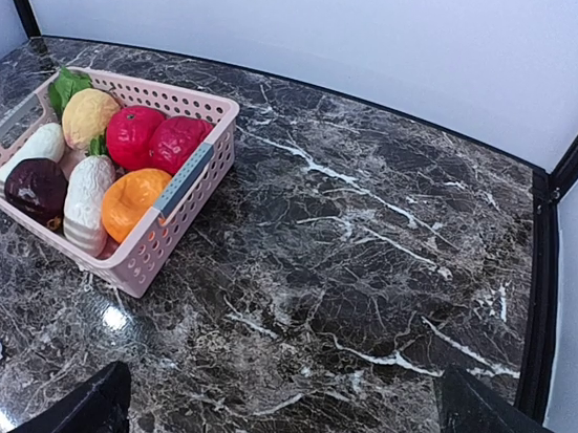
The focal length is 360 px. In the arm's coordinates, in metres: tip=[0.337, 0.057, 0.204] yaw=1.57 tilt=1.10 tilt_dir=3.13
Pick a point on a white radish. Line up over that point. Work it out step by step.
White radish: at (91, 177)
Going straight down, the gripper lands at: (280, 424)
Gap right in the picture ~ -0.196 m
Gap up in the picture ~ 0.213 m
Picture right, in the arm's axes = (cos(yaw), sin(yaw)) = (cos(1.57), sin(1.57)) = (0.001, 1.000)
Picture up, in the arm's axes = (-sin(yaw), cos(yaw)) = (-1.000, 0.001)
Move = gap right * picture right + gap up * picture up = -0.196 * (0.001, 1.000) + 0.213 * (-1.000, 0.001) = (-0.213, -0.196) m
Target = tip + move = (0.337, 0.057) + (-0.213, -0.196) = (0.124, -0.139) m
Length of the move = sqrt((-0.213)**2 + (-0.196)**2) = 0.289 m
Lined up to begin with (within 0.02 m)? 0.289 >= 0.02, so no
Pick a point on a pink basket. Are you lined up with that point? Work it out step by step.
Pink basket: at (136, 266)
Going straight down, the gripper lands at: (280, 424)
Gap right in the picture ~ -0.121 m
Gap up in the picture ~ 0.116 m
Picture right, in the arm's axes = (cos(yaw), sin(yaw)) = (cos(1.57), sin(1.57)) = (0.001, 1.000)
Picture up, in the arm's axes = (-sin(yaw), cos(yaw)) = (-1.000, 0.001)
Move = gap right * picture right + gap up * picture up = -0.121 * (0.001, 1.000) + 0.116 * (-1.000, 0.001) = (-0.116, -0.121) m
Target = tip + move = (0.337, 0.057) + (-0.116, -0.121) = (0.221, -0.064) m
Length of the move = sqrt((-0.116)**2 + (-0.121)**2) = 0.168 m
Lined up (within 0.02 m)? 0.168 >= 0.02, so no
